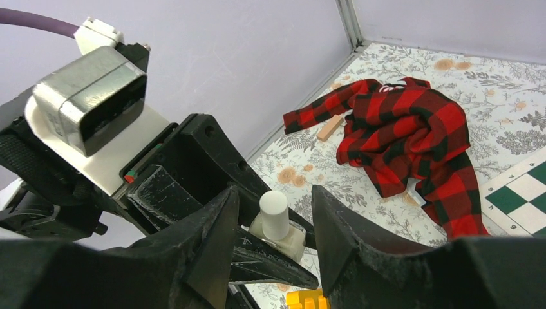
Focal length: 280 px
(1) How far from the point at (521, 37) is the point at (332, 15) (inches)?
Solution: Roughly 17.8 inches in a straight line.
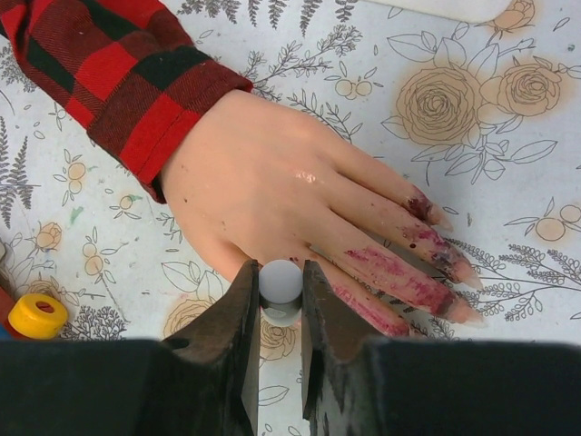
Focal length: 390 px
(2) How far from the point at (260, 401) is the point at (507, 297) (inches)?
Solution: Roughly 5.0 inches in a straight line.
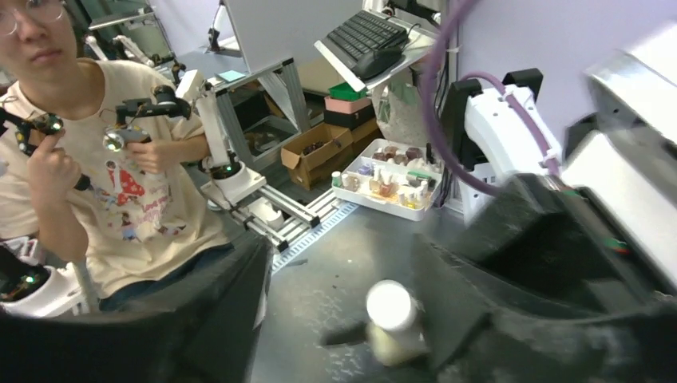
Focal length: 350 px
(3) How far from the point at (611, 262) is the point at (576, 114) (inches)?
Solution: Roughly 23.6 inches in a straight line.
